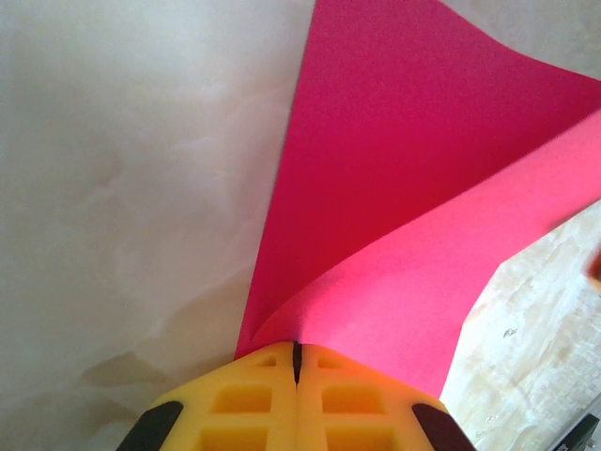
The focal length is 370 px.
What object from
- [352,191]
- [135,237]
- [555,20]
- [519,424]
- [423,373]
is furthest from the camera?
[519,424]

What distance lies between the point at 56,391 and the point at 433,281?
104mm

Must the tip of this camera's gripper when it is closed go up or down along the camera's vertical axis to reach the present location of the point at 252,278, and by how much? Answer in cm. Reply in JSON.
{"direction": "up", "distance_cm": 2.4}

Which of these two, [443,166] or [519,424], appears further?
[519,424]

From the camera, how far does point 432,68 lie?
8.4 cm

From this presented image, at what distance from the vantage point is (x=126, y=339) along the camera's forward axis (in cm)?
6.8

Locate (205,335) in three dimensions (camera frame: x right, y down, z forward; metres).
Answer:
(-0.019, 0.022, 0.077)

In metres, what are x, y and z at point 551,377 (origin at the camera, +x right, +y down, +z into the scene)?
(0.184, 0.106, 0.260)

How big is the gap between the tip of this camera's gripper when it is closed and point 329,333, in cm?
1.2

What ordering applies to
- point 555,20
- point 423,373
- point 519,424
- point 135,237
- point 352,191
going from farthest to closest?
point 519,424, point 423,373, point 555,20, point 352,191, point 135,237

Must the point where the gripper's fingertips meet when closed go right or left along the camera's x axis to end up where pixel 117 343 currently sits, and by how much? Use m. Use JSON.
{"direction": "left", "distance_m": 0.033}

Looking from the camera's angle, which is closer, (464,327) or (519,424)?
(464,327)

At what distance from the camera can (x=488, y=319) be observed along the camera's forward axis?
0.159 metres

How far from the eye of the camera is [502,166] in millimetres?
112

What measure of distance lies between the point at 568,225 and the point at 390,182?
0.436 feet

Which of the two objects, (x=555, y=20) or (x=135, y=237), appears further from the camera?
(x=555, y=20)

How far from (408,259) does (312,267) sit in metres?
0.035

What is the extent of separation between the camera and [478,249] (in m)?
0.129

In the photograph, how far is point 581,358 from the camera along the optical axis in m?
0.292

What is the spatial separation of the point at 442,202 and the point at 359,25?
0.183 ft

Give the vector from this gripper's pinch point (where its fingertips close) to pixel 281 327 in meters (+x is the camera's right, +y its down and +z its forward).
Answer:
(-0.004, -0.011, -0.006)

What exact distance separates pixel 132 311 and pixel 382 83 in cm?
6.7

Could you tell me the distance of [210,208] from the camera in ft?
0.221

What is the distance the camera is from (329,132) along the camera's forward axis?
7.5 centimetres

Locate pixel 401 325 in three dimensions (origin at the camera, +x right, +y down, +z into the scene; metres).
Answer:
(0.035, 0.031, 0.119)

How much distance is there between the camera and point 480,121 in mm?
101
